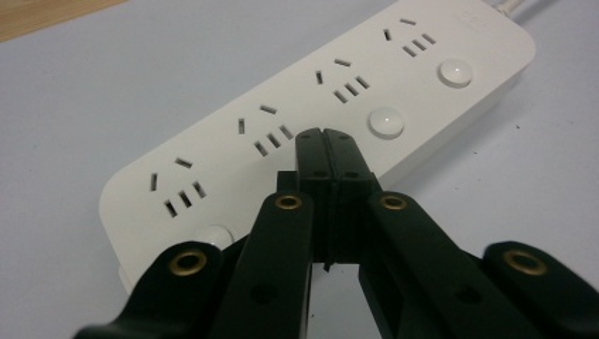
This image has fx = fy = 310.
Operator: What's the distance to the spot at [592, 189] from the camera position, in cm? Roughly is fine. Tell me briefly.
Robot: About 15cm from the camera.
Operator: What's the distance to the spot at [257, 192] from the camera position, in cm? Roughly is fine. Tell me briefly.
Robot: About 12cm from the camera.
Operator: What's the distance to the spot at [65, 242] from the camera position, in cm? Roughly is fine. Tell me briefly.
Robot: About 14cm from the camera.
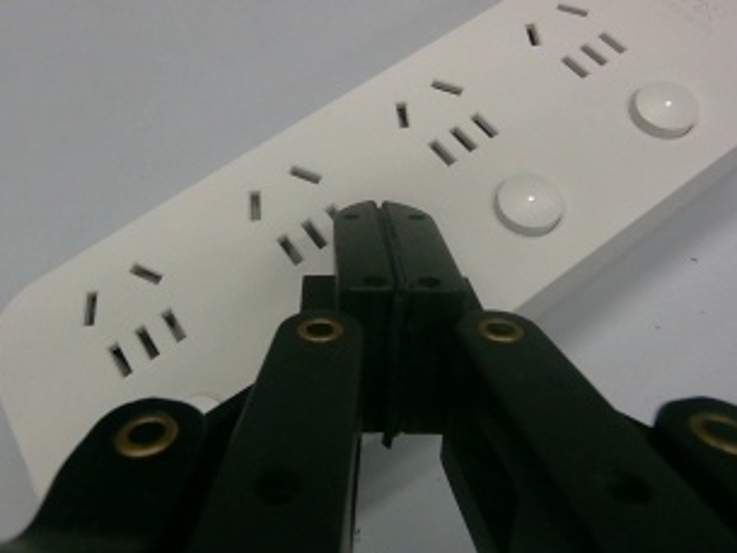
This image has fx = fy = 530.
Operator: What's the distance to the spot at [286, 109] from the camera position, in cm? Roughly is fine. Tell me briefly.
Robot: About 17cm from the camera.
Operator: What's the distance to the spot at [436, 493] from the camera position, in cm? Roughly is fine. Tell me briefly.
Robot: About 12cm from the camera.
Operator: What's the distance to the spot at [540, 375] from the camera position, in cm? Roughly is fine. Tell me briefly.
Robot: About 7cm from the camera.
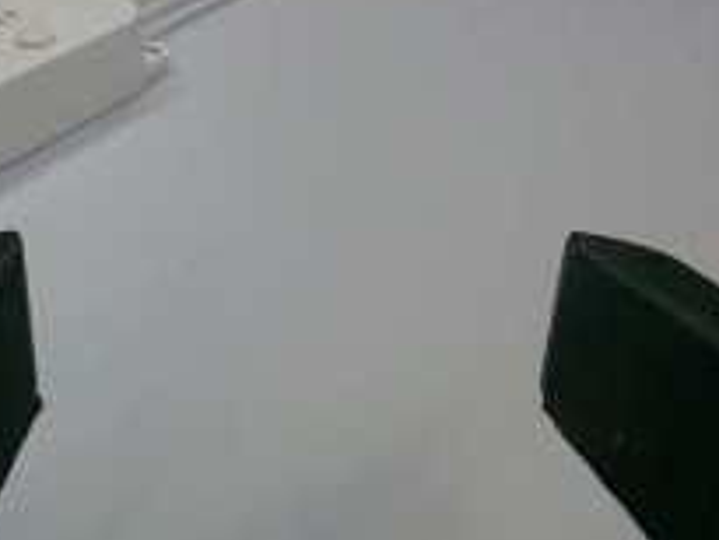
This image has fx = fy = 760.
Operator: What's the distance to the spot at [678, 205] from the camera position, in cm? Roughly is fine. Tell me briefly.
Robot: About 29cm from the camera.
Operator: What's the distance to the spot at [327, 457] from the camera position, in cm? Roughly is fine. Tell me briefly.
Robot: About 19cm from the camera.
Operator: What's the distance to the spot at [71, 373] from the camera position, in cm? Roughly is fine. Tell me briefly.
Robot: About 20cm from the camera.
